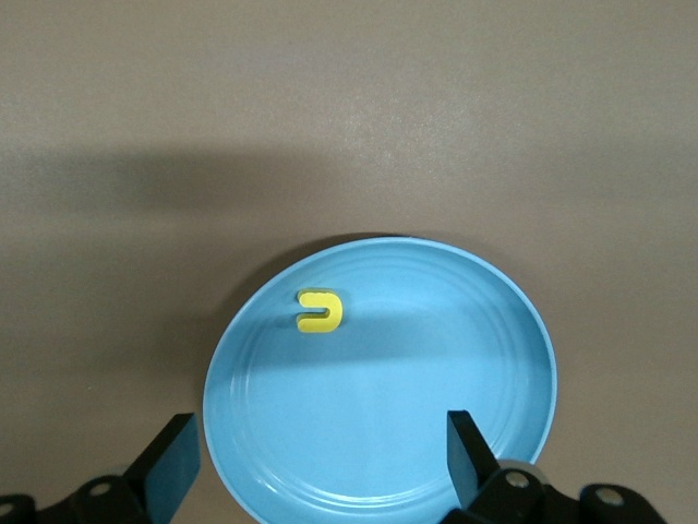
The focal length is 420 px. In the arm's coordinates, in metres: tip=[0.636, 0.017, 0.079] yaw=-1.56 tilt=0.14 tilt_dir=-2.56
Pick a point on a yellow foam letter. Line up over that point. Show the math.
Yellow foam letter: at (335, 311)
Spot straight below the gripper: (320, 338)
Gap right in the image: about 0.008 m
Gap up in the image: about 0.018 m
Image right, in the arm's axes = (cos(yaw), sin(yaw)) = (cos(-1.56), sin(-1.56)) = (0.011, -1.000)
Image up, in the arm's axes = (-sin(yaw), cos(yaw)) = (1.000, 0.011)
Move = gap right * image right + gap up * image up = 0.008 * (0.011, -1.000) + 0.018 * (1.000, 0.011) = (0.018, -0.008) m
Target = tip + move = (0.636, 0.017) + (0.018, -0.008) = (0.654, 0.009) m
Distance to move = sqrt(0.018^2 + (-0.008)^2) = 0.01970 m
Lined up already (within 0.02 m)? 0.01970 < 0.02, so yes
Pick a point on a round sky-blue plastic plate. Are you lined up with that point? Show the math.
Round sky-blue plastic plate: at (436, 371)
Spot straight below the gripper: (320, 338)
Gap right in the image: about 0.069 m
Gap up in the image: about -0.026 m
Image right, in the arm's axes = (cos(yaw), sin(yaw)) = (cos(-1.56), sin(-1.56)) = (0.011, -1.000)
Image up, in the arm's axes = (-sin(yaw), cos(yaw)) = (1.000, 0.011)
Move = gap right * image right + gap up * image up = 0.069 * (0.011, -1.000) + (-0.026) * (1.000, 0.011) = (-0.025, -0.069) m
Target = tip + move = (0.636, 0.017) + (-0.025, -0.069) = (0.611, -0.052) m
Distance to move = sqrt((-0.025)^2 + (-0.069)^2) = 0.073 m
Lined up (within 0.02 m)? 0.073 >= 0.02, so no
